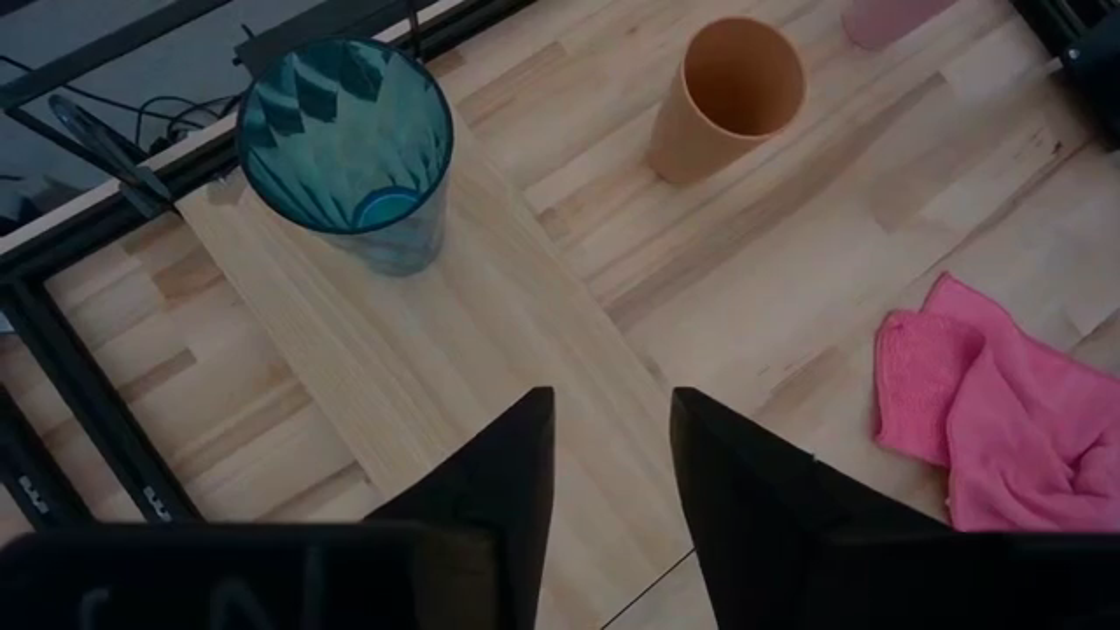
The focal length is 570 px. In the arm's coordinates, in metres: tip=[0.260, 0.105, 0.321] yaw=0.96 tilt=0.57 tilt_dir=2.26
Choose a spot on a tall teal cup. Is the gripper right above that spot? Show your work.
Tall teal cup: pixel (347, 149)
Spot straight below the gripper: (505, 430)
Error right in the picture ≈ -0.101 m
Error up in the picture ≈ 0.154 m
Picture right, in the arm's axes = (cos(yaw), sin(yaw)) = (cos(0.96), sin(0.96)) = (0.574, 0.819)
Picture up, in the arm's axes = (-sin(yaw), cos(yaw)) = (-0.819, 0.574)
Move = error right × picture right + error up × picture up = -0.101 × (0.574, 0.819) + 0.154 × (-0.819, 0.574) = (-0.184, 0.006) m
Target = tip + move = (0.260, 0.105) + (-0.184, 0.006) = (0.076, 0.111) m
Distance to move = √((-0.184)² + 0.006²) = 0.184 m
Lined up (within 0.02 m)? 0.184 ≥ 0.02, so no
